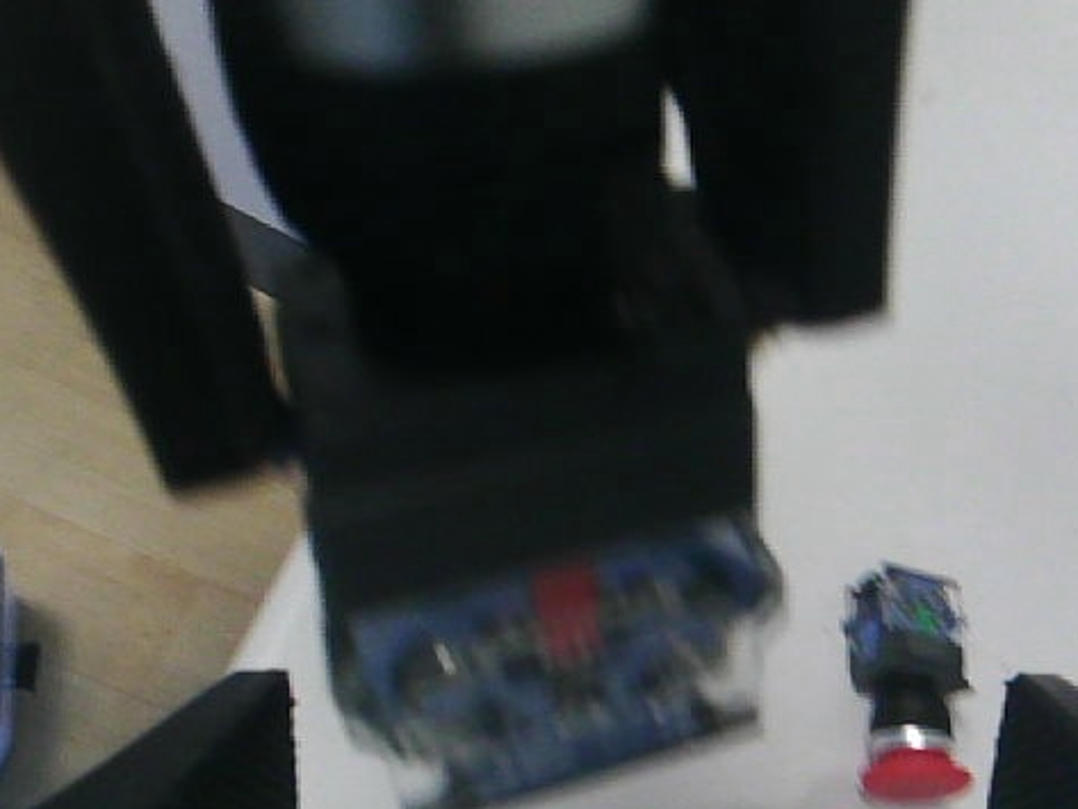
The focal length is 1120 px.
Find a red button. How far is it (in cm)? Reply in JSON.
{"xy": [905, 773], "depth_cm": 37.5}
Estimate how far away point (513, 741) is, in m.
0.09
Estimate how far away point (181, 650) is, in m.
1.04
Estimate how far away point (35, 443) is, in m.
1.07
